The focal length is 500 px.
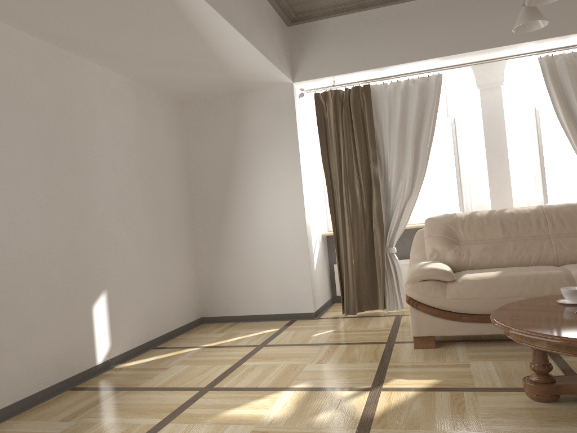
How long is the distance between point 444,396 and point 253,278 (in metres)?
2.76

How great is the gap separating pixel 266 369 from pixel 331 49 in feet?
9.98

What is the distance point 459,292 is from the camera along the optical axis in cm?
331

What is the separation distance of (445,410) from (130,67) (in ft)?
11.0

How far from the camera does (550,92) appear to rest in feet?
14.5

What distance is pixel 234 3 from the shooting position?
346cm

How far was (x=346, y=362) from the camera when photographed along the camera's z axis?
10.7 feet

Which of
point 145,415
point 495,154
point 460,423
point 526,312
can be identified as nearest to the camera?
point 460,423

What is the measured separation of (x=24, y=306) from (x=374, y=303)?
309cm

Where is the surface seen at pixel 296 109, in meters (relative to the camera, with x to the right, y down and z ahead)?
(0.08, -1.06, 4.91)

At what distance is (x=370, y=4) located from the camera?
4586 mm

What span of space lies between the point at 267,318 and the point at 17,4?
3348 mm

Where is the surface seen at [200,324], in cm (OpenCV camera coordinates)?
(-89, 109, 506)

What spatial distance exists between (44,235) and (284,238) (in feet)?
7.54

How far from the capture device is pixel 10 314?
2.88m

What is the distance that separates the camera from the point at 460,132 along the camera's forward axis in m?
5.41

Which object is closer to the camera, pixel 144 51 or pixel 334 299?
pixel 144 51

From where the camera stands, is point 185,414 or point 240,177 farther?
point 240,177

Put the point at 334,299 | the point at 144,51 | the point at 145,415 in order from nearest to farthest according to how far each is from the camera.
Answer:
the point at 145,415, the point at 144,51, the point at 334,299

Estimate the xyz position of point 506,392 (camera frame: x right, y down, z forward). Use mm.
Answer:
(1082, 870, 2477)

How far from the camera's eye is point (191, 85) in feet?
15.2

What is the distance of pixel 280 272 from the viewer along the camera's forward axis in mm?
4926

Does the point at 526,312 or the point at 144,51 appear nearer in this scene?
the point at 526,312
